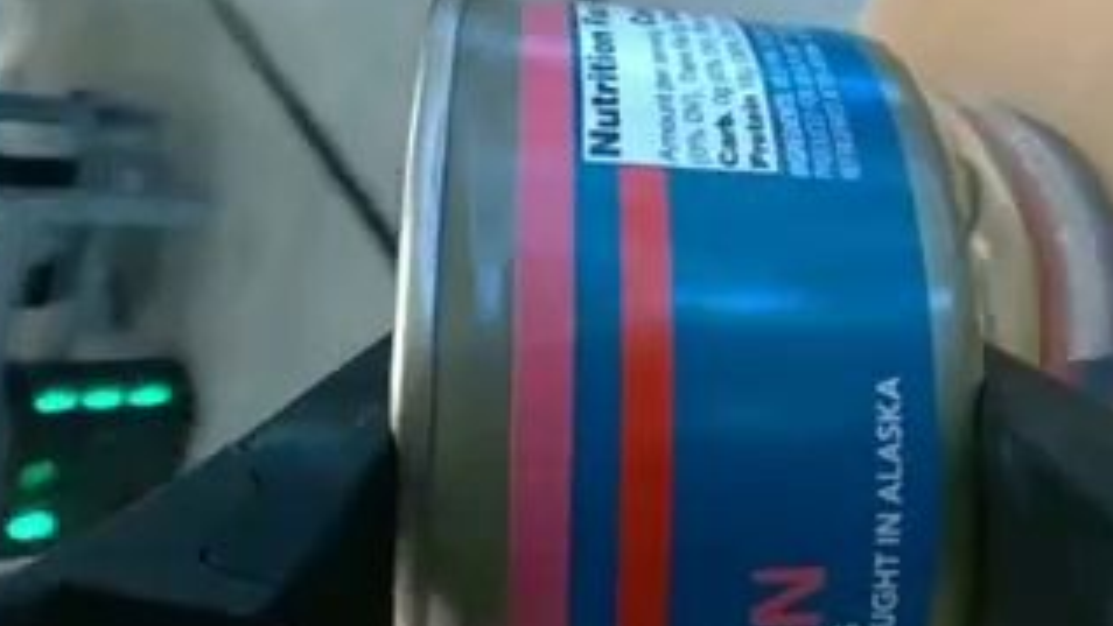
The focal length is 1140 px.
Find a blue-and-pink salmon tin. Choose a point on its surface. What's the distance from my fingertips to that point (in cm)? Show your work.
Where the fingertips would meet: pixel (678, 370), depth ~ 11.0 cm
Blue-and-pink salmon tin: pixel (691, 403), depth ~ 8.1 cm
Ahead = object depth - fingertip depth = 8.1 - 11.0 = -2.9 cm
Right of the fingertips ~ -0.2 cm
Down from the fingertips ~ -0.3 cm
Straight-line distance = sqrt(ahead**2 + right**2 + down**2) = sqrt((-2.9)**2 + (-0.2)**2 + (-0.3)**2) = 2.9 cm
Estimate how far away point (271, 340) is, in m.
2.590
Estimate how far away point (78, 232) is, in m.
3.021
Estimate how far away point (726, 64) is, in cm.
9.8
